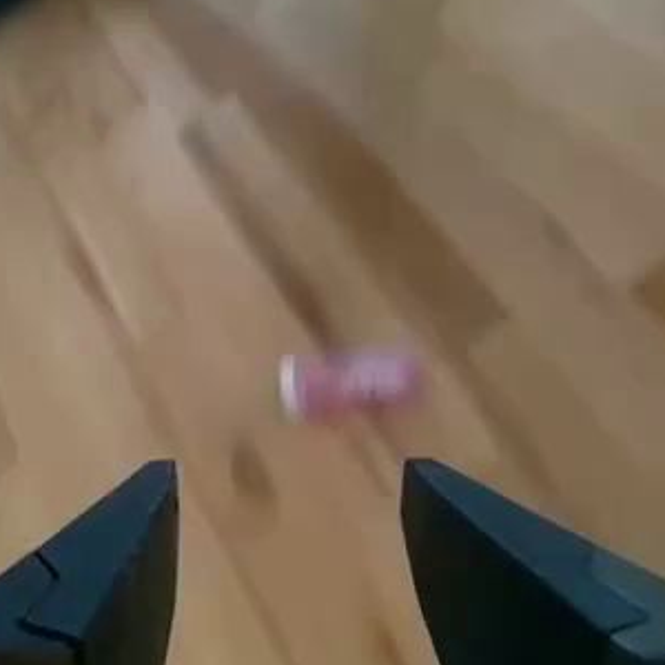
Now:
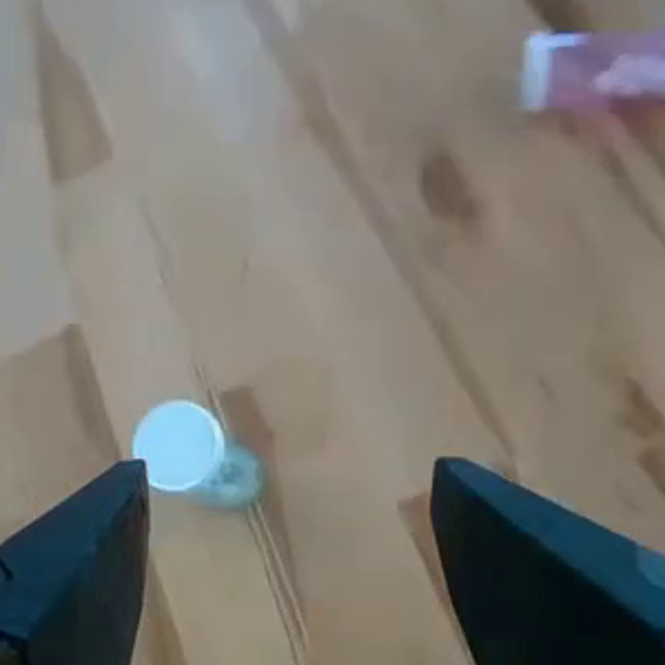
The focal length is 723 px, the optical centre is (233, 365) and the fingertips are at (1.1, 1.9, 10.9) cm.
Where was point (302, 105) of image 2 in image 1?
[147, 406]
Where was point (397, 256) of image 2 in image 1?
[219, 532]
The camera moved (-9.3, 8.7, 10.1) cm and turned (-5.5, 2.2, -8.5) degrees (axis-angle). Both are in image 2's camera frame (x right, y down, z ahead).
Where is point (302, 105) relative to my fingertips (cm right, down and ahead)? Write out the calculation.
In image 1: (147, 406)
Lens distortion: small
Corrected for the turn = (147, 406) rotated by (5.5, -2.2, 8.5) degrees = (119, 322)
Parallax in y = 322 - 105 = 217 px
Pixels from centre = 322 - 365 = -43 px
Depth = (focal length × move down - pixels from centre × move ahead) / parallax = (723 × 8.7 - (-43) × 10.1) / 217 = (6290.1 - (-434.3)) / 217 = 6724.4 / 217 = 31.0 cm
Right of the camera = (x - centre x) × depth / focal length = (302 - 233) × 31.0 / 723 = 3.0 cm
Down from the camera = (y - centre y) × depth / focal length = (105 - 365) × 31.0 / 723 = -11.1 cm
Offset = (right, down, depth) - fingertips = (3.0, -11.1, 31.0) - (1.1, 1.9, 10.9) = (1.9, -13.0, 20.1) cm
Between the fingers? no
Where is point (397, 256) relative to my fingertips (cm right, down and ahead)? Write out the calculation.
In image 1: (219, 532)
Lens distortion: small
Corrected for the turn = (219, 532) rotated by (5.5, -2.2, 8.5) degrees = (173, 455)
Parallax in x = 173 - 397 = -224 px
Pixels from centre = 173 - 233 = -60 px
Depth = (focal length × move right - pixels from centre × move ahead) / parallax = (723 × (-9.3) - (-60) × 10.1) / (-224) = (-6723.9 - (-606)) / (-224) = -6117.9 / (-224) = 27.3 cm
Right of the camera = (x - centre x) × depth / focal length = (397 - 233) × 27.3 / 723 = 6.2 cm
Down from the camera = (y - centre y) × depth / focal length = (256 - 365) × 27.3 / 723 = -4.1 cm
Offset = (right, down, depth) - fingertips = (6.2, -4.1, 27.3) - (1.1, 1.9, 10.9) = (5.1, -6.0, 16.4) cm
Between the fingers? no
